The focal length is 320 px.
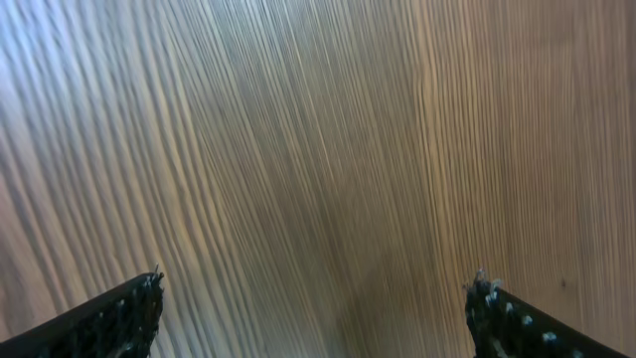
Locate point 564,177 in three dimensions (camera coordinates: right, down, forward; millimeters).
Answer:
(158, -2, 205)

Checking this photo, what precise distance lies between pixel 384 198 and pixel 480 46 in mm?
101

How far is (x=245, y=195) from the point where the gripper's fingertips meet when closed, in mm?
98

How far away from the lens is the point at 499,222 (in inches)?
8.12

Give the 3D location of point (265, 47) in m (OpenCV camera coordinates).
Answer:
(-0.027, -0.068, 0.165)

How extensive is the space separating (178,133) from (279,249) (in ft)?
0.28

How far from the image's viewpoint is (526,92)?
18.9cm

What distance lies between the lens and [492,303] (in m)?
0.08

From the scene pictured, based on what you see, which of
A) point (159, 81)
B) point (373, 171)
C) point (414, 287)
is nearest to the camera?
point (159, 81)

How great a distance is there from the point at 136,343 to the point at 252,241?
0.10 metres

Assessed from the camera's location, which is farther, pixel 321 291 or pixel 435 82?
pixel 321 291

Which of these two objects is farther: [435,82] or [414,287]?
[414,287]

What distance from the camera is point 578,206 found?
0.21 metres

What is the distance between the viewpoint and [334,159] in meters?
0.18

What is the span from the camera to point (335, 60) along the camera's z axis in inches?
6.73

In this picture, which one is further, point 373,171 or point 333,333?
point 333,333

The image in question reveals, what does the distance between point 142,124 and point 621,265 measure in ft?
1.07

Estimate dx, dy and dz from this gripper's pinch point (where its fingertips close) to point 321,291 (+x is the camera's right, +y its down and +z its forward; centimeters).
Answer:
(0.3, 3.6, 10.6)

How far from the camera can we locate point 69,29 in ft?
0.50

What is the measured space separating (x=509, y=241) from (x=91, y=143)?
9.99 inches

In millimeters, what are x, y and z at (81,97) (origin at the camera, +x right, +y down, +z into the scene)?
(-118, -41, 159)

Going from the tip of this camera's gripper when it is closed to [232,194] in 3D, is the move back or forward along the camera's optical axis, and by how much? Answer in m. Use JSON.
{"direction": "forward", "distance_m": 0.085}

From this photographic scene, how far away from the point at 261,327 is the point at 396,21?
0.20 metres

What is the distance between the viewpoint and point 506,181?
0.20m

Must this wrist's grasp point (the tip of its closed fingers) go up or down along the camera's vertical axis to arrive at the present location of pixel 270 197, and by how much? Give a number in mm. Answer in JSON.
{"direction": "up", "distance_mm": 24}

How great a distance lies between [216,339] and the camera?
19.9 cm

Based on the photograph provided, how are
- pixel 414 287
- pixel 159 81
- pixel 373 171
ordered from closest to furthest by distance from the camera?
pixel 159 81 → pixel 373 171 → pixel 414 287
